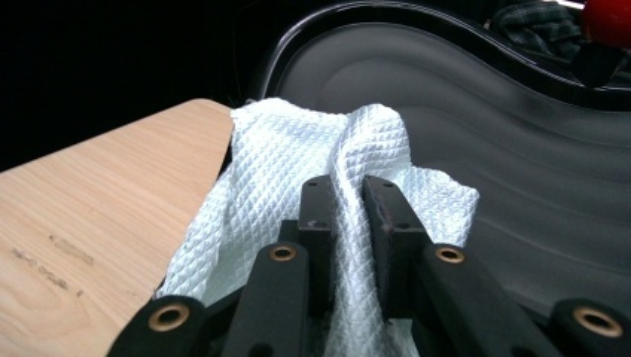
The point at [296, 333] or the point at [348, 247]: which one is farther away from the camera? Format: JSON
=> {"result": "point at [348, 247]"}
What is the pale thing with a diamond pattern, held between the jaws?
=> A textured cloth
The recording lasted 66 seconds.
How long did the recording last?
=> 66 seconds
The waffle-textured cloth @ [298, 162] — depth? Report lengths in cm. Format: JSON
=> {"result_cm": 12.5}
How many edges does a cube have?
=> 12 edges
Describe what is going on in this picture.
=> A black gripper is pinching a pale, textured cloth between its jaws. Behind it is a black, curved surface with wavy ridges, and a light wood-look surface is on the left. A red rounded object and some plaid fabric are partly visible at the top right.
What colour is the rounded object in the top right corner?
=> The rounded object in the top right corner is red.
